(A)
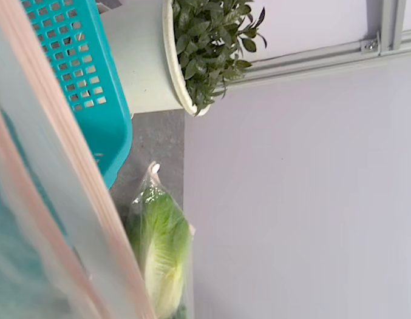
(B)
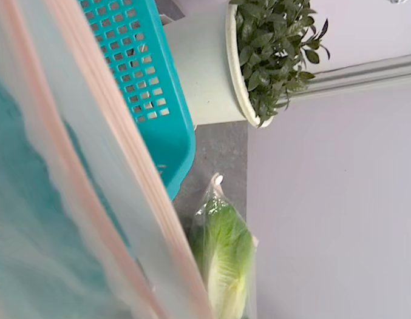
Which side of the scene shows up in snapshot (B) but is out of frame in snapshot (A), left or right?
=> left
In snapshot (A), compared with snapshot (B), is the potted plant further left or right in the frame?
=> left
